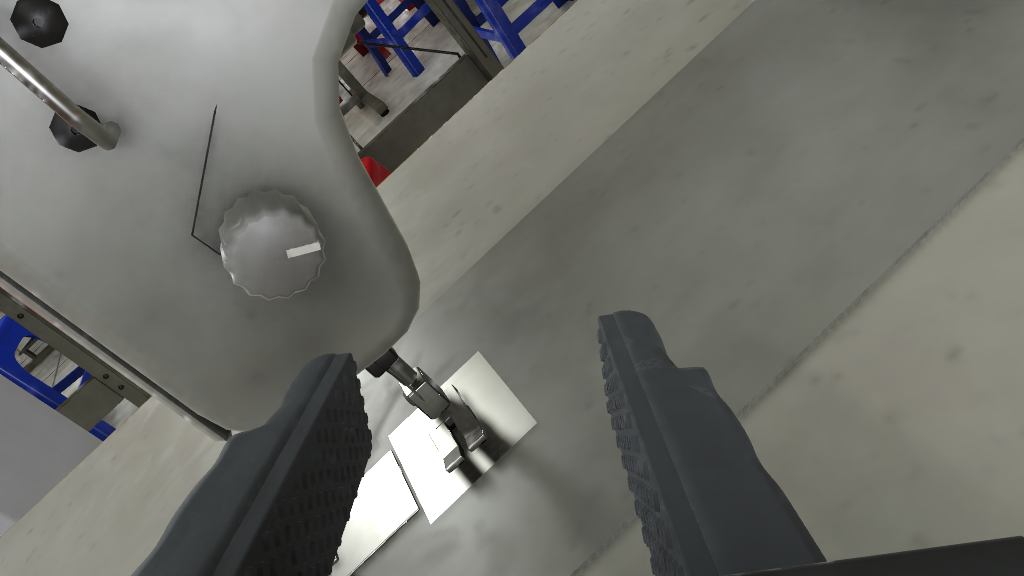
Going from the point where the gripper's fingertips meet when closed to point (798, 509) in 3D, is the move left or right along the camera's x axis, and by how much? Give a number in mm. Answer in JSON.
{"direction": "right", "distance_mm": 78}

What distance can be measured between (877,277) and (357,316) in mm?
148

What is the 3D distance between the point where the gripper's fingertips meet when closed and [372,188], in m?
0.069

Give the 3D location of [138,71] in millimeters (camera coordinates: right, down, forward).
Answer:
(-85, -49, 187)

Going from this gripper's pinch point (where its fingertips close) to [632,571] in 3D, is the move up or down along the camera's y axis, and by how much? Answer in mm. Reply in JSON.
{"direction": "down", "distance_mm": 55}

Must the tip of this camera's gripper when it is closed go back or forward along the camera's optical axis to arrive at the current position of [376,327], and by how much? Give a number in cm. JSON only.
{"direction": "forward", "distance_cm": 4.7}

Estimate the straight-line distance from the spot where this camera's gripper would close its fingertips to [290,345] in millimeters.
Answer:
67

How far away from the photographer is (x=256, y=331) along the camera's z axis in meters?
0.218

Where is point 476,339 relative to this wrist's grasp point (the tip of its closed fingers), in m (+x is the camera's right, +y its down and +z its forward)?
(-0.008, 0.000, 0.156)

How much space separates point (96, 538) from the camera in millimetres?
438

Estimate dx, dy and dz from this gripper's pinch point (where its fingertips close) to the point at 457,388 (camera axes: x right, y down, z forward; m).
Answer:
(-0.015, 0.018, 0.140)

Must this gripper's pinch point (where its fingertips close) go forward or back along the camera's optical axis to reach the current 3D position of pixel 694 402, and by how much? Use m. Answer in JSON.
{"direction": "back", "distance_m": 0.054}

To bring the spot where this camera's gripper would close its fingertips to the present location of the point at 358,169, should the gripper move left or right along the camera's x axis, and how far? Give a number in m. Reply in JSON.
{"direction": "left", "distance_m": 0.034}

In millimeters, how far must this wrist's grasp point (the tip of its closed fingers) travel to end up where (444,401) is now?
128

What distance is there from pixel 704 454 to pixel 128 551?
0.379 metres

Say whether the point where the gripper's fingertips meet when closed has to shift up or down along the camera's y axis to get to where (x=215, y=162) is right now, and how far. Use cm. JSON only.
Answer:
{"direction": "up", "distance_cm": 5.2}

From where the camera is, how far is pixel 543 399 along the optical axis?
0.288 meters

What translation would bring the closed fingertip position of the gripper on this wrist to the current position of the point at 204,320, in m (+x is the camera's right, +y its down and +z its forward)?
(-0.073, -0.013, 0.028)

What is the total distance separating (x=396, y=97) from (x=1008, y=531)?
3.380 metres

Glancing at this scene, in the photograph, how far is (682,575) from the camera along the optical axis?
9.2 centimetres
